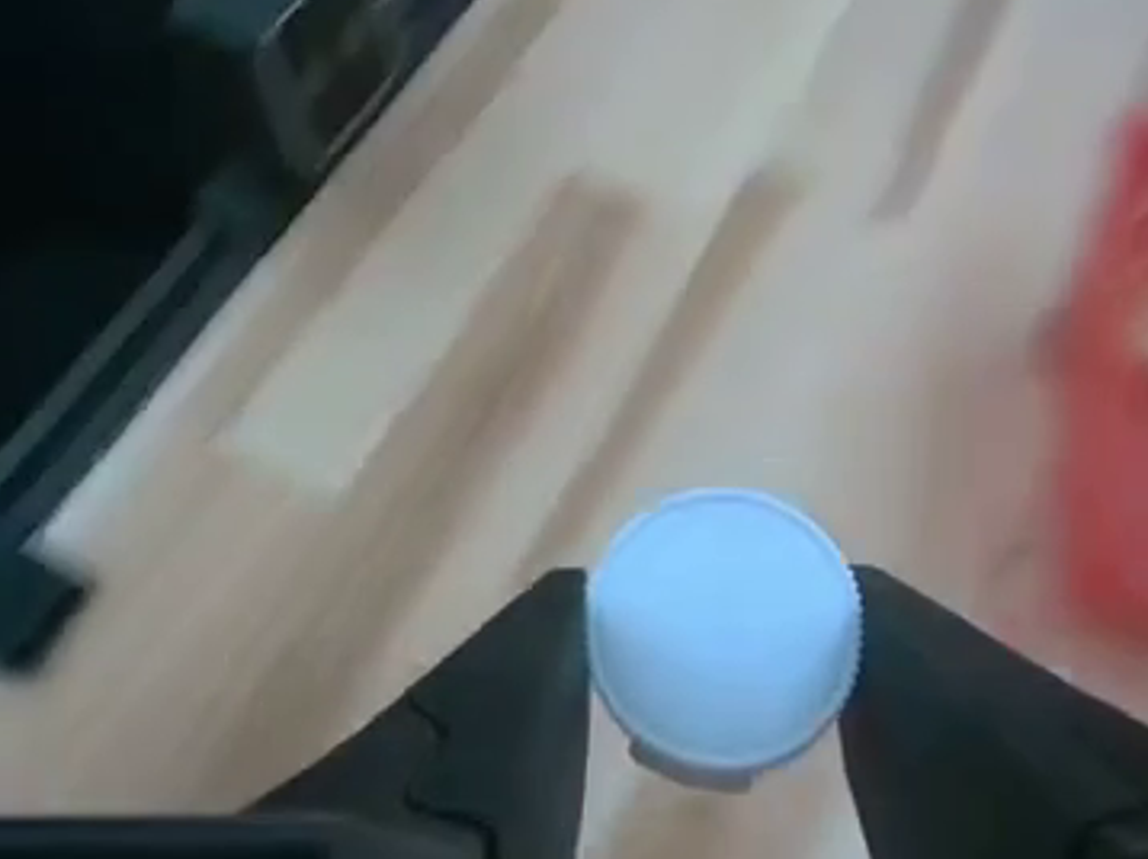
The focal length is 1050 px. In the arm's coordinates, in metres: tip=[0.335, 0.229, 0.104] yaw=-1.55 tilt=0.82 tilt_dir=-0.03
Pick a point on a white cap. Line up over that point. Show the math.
White cap: pixel (719, 581)
Where the gripper would land: (713, 607)
Gap right in the picture ≈ -0.002 m
Gap up in the picture ≈ -0.001 m
Picture right, in the arm's axes = (cos(yaw), sin(yaw)) = (cos(-1.55), sin(-1.55)) = (0.021, -1.000)
Picture up, in the arm's axes = (-sin(yaw), cos(yaw)) = (1.000, 0.021)
Move = gap right · picture right + gap up · picture up = -0.002 · (0.021, -1.000) + (-0.001) · (1.000, 0.021) = (-0.001, 0.002) m
New position = tip + move = (0.335, 0.229) + (-0.001, 0.002) = (0.334, 0.231) m
Distance to move = √((-0.001)² + 0.002²) = 0.002 m
Lined up before moving (within 0.02 m)? 0.002 < 0.02, so yes
